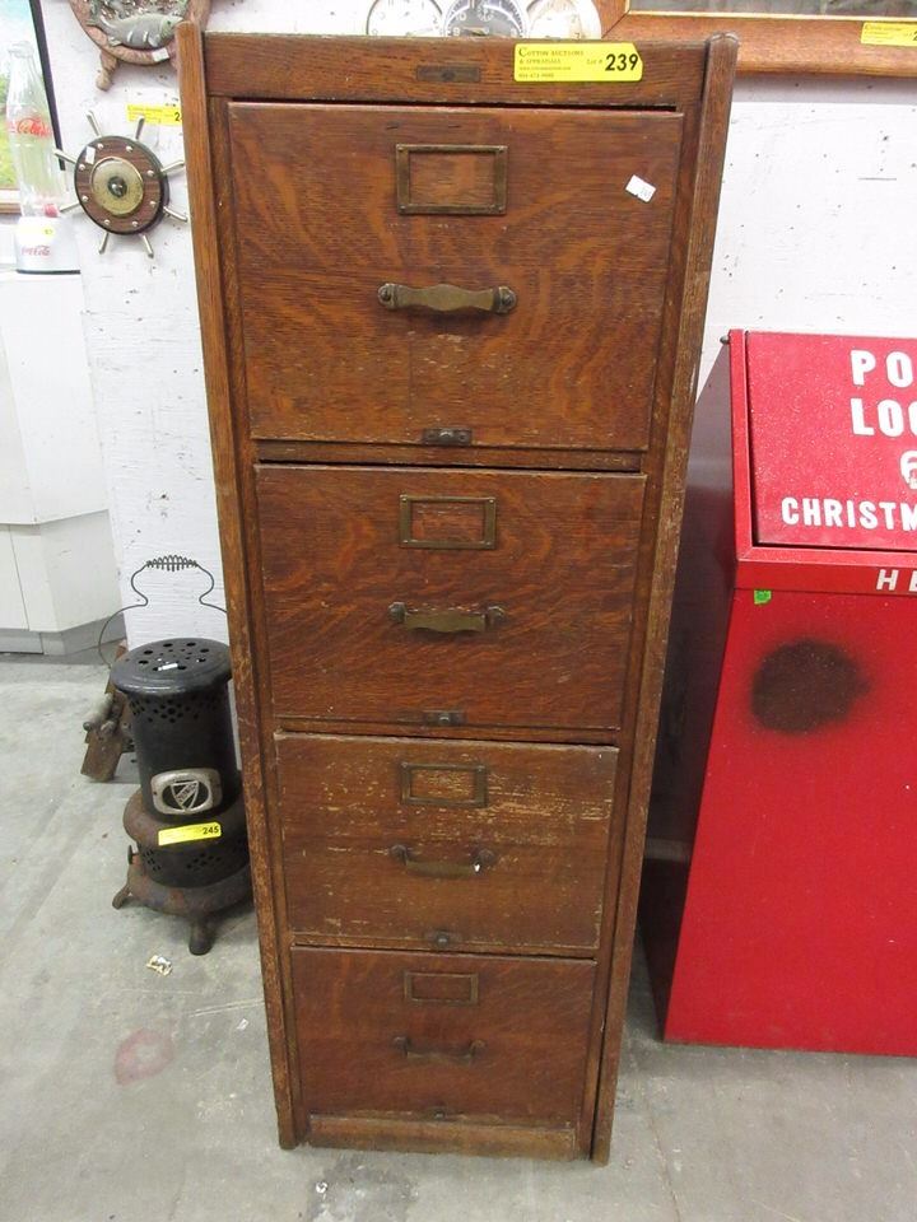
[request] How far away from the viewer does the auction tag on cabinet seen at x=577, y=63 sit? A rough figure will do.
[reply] 34 inches
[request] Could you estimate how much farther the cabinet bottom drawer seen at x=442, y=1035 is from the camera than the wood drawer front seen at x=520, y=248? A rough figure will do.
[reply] 13 inches
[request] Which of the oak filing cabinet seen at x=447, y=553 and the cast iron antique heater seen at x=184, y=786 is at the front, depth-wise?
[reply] the oak filing cabinet
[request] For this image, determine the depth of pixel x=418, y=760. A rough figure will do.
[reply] 43 inches
